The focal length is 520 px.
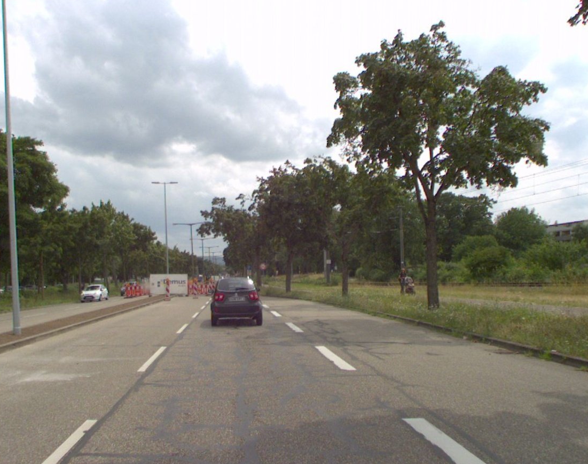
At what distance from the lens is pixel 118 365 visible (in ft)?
28.9

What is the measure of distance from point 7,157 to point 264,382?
9.99m

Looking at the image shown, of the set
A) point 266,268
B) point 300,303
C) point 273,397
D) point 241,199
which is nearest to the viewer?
point 273,397

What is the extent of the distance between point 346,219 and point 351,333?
13.5m

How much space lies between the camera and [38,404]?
598 centimetres

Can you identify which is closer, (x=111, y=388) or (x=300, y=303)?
(x=111, y=388)

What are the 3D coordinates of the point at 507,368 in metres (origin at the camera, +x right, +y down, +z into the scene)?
(3.37, 2.20, 8.67)

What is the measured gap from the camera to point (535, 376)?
8010mm

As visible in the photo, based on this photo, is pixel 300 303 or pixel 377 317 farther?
pixel 300 303

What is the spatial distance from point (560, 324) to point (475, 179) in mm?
9974

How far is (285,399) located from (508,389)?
3.00 meters

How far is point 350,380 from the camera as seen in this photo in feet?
25.0

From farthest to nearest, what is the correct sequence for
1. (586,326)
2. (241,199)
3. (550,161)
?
(241,199), (550,161), (586,326)

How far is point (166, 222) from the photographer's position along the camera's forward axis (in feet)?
151

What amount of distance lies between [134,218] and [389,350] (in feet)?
211

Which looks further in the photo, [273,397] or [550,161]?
[550,161]

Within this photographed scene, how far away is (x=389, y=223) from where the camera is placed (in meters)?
72.3

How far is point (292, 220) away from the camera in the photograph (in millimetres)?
38378

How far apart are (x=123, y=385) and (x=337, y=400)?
3.08 m

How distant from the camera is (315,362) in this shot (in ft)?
30.2

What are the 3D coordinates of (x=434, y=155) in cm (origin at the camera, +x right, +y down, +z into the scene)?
(468, -254, 1890)

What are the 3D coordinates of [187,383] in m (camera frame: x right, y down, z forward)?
(-1.61, 2.22, 7.39)

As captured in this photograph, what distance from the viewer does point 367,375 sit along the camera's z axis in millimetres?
7987
